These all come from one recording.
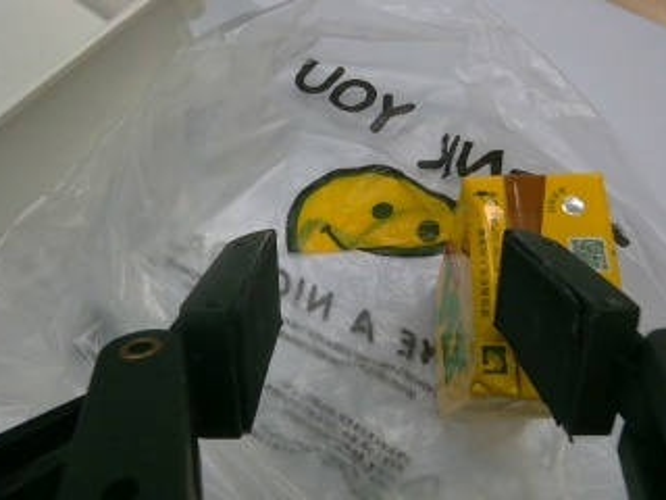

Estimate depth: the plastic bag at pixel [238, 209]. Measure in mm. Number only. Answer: 255
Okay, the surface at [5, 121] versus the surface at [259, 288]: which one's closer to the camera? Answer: surface at [259, 288]
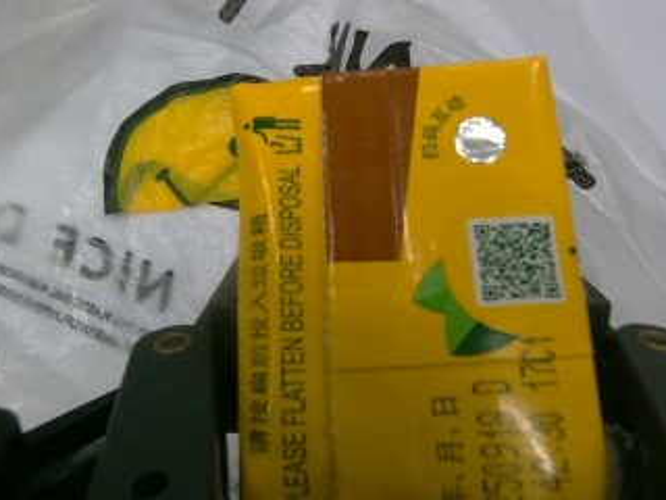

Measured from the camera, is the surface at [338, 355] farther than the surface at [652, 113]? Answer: No.
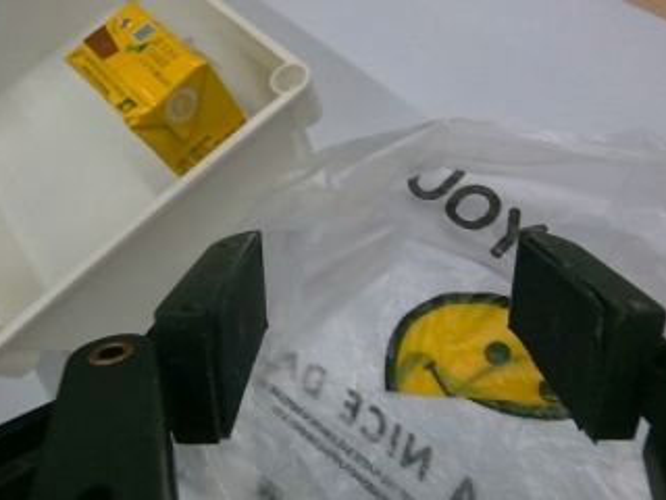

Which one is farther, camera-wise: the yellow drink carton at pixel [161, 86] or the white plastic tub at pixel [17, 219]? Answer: white plastic tub
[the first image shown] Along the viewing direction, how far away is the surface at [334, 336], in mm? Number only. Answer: 221
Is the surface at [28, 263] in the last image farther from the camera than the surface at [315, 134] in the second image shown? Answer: Yes.
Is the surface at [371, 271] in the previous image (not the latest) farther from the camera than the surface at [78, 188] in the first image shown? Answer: No.
